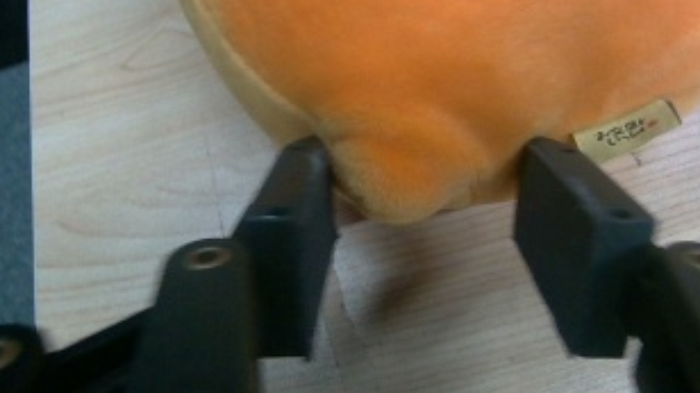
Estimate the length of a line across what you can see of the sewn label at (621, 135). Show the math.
Real span: about 1.9 cm
Edge pixels: (584, 151), (676, 113)
Apparent span = sqrt((676 - 584)^2 + (151 - 113)^2) = 100 px
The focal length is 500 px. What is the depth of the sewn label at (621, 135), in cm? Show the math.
Distance from the camera = focal length * real span / apparent span = 500 * 1.9 / 100 = 9.5 cm
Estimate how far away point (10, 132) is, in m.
1.019
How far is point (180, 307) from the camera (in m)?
0.060
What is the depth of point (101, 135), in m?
0.163
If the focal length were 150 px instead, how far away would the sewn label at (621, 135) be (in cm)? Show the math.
Distance from the camera = focal length * real span / apparent span = 150 * 1.9 / 100 = 2.9 cm
